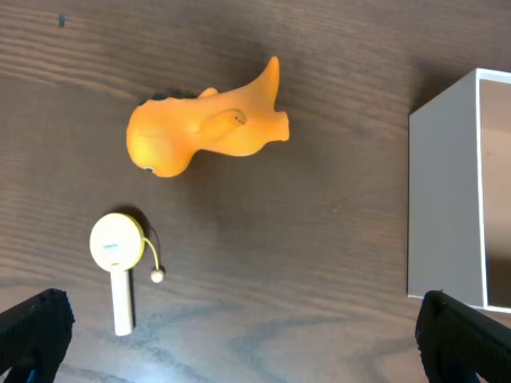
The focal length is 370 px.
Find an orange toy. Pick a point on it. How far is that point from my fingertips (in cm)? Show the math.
Where the fingertips would meet: pixel (235, 310), depth ≈ 9.5 cm
Orange toy: pixel (227, 122), depth ≈ 28.6 cm
Forward = object depth − fingertip depth = 28.6 − 9.5 = 19.1 cm
Right of the fingertips ≈ -0.8 cm
Down from the fingertips ≈ -7.8 cm
Distance = √(forward² + right² + down²) = √(19.1² + (-0.8)² + (-7.8)²) = 20.6 cm
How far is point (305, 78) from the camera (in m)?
0.39
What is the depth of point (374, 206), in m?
0.36
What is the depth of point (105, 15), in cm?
38.1
